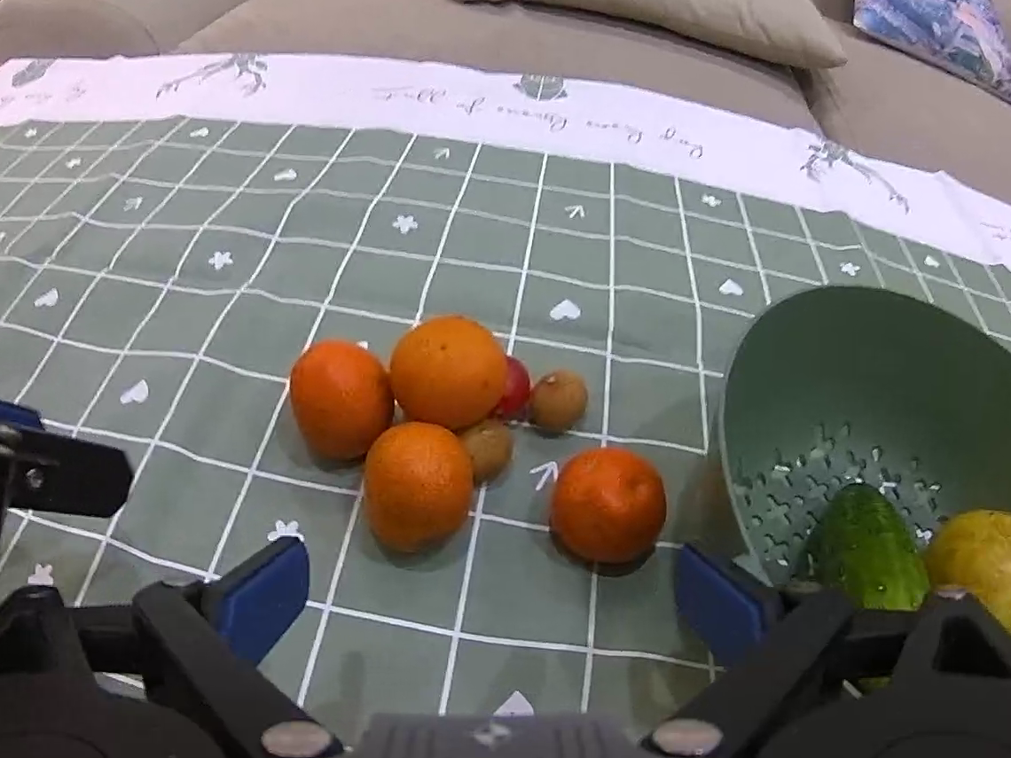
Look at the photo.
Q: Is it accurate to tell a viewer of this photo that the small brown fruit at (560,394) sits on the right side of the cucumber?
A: No
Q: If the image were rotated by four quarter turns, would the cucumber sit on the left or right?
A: Right
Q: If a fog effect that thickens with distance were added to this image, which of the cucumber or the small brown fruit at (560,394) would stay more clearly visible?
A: The cucumber
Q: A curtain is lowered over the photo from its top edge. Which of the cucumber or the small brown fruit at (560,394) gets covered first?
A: The small brown fruit
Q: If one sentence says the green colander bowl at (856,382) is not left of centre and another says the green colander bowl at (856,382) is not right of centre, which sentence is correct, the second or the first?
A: The first
